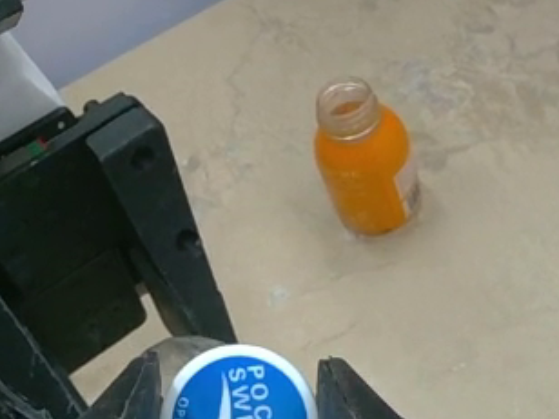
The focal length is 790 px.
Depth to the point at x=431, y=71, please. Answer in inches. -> ~25.3 inches
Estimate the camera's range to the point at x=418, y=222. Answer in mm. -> ~565 millimetres
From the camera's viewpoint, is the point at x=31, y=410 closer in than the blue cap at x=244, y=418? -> no
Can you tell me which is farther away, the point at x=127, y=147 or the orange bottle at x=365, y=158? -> the orange bottle at x=365, y=158
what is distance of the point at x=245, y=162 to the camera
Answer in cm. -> ~64.7 centimetres
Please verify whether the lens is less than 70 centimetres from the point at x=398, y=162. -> yes
